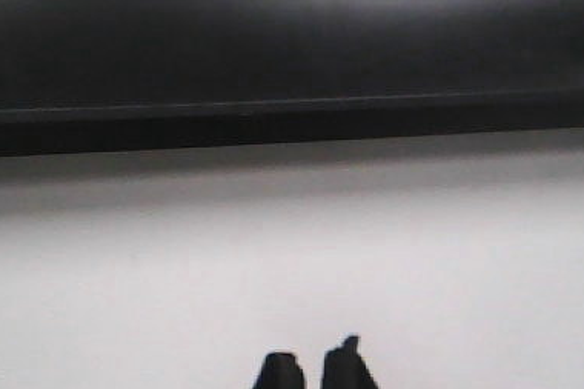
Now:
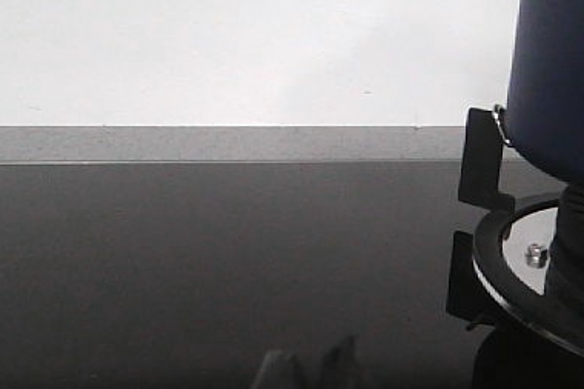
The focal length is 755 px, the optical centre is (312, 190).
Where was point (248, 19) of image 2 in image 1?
out of view
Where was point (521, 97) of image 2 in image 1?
out of view
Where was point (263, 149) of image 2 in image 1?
out of view
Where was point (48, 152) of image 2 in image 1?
out of view
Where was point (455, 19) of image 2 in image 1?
out of view
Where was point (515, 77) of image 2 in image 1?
out of view
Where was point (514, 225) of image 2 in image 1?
out of view
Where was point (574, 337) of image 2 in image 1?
out of view
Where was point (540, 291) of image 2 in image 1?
out of view
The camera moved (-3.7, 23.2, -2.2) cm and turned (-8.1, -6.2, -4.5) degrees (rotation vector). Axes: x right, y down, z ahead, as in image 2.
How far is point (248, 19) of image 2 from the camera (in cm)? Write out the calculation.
Same point in image 1: out of view, so can't triangulate
Depth: about 53.6 cm
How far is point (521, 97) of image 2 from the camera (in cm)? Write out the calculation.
Same point in image 1: out of view, so can't triangulate
Depth: about 30.7 cm
